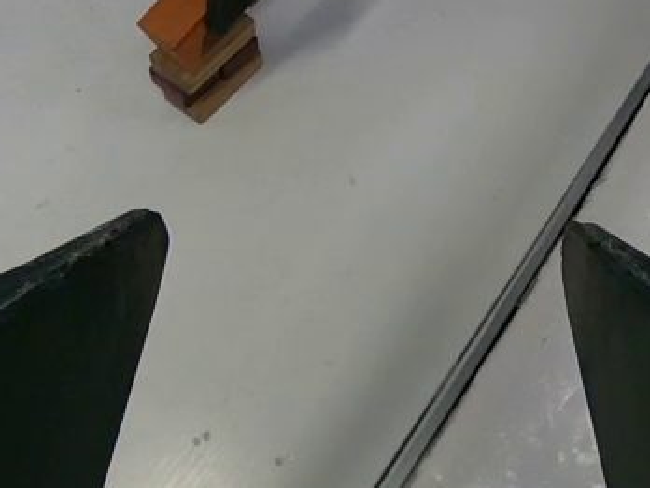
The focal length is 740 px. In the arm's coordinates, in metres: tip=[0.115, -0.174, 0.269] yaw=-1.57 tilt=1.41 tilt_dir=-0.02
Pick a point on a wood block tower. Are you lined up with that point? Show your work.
Wood block tower: at (206, 73)
Going straight down, the gripper lands at: (310, 440)
Offset right in the image ≈ -0.073 m
Offset up in the image ≈ 0.191 m
Image right, in the arm's axes = (cos(yaw), sin(yaw)) = (cos(-1.57), sin(-1.57)) = (0.001, -1.000)
Image up, in the arm's axes = (-sin(yaw), cos(yaw)) = (1.000, 0.001)
Move = offset right × image right + offset up × image up = -0.073 × (0.001, -1.000) + 0.191 × (1.000, 0.001) = (0.191, 0.073) m
Target = tip + move = (0.115, -0.174) + (0.191, 0.073) = (0.306, -0.101) m
Length of the move = √(0.191² + 0.073²) = 0.204 m
Lined up (within 0.02 m)? 0.204 ≥ 0.02, so no
